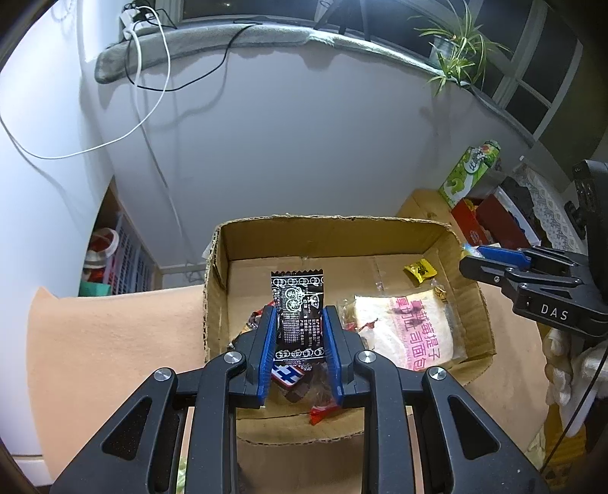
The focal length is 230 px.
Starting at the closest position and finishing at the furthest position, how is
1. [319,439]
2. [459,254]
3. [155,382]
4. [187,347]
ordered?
[155,382]
[319,439]
[187,347]
[459,254]

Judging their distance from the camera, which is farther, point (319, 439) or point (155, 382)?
point (319, 439)

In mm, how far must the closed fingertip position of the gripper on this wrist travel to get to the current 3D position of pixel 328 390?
72

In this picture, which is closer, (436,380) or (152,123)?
(436,380)

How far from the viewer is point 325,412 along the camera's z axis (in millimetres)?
145

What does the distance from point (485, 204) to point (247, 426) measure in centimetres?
86.2

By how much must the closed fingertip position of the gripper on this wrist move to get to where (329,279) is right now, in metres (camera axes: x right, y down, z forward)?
(0.031, -0.007, 0.107)

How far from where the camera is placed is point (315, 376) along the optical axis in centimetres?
15.8

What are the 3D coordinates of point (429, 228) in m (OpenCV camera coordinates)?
(0.146, -0.027, 0.233)

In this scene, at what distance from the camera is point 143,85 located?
290mm

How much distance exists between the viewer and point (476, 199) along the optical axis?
68.2 cm

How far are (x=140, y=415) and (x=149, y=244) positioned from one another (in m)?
0.828

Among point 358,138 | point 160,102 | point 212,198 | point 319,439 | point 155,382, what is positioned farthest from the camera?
point 212,198

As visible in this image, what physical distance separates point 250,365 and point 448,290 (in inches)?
9.84

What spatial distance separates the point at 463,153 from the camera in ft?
2.093

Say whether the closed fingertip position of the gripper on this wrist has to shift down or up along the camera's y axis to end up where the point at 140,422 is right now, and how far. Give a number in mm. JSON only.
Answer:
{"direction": "down", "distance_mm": 19}

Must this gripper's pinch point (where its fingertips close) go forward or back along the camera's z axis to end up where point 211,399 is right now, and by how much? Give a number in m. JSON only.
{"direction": "back", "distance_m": 0.074}

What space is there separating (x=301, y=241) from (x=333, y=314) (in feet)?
0.393

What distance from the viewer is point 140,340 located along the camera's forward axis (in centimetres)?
17.2

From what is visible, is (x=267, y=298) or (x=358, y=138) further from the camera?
(x=358, y=138)

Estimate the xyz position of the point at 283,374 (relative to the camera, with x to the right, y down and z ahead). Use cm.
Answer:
(-1.3, 9.2, 16.0)

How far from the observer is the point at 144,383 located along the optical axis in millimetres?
57

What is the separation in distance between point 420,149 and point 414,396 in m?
0.739

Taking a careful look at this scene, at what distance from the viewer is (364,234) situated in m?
0.228

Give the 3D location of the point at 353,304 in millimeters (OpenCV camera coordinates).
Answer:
(47, 47, 200)

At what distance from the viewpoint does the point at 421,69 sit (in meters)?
0.366

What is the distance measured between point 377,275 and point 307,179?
18.24 inches
